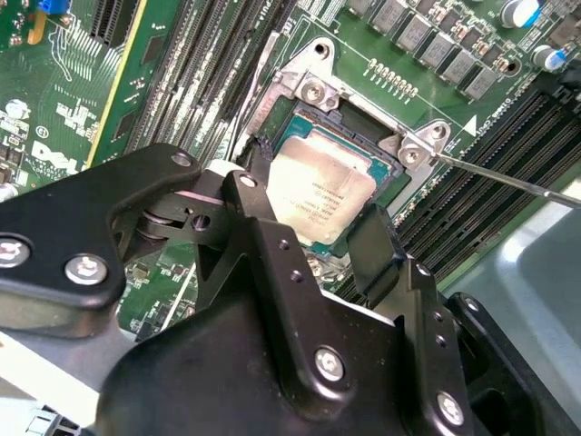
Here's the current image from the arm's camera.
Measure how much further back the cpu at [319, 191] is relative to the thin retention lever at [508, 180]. The cpu at [319, 191] sits 4.2 centimetres further back.
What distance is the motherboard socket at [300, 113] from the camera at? 13.7 centimetres or so.
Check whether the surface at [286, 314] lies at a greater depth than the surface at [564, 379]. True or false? false
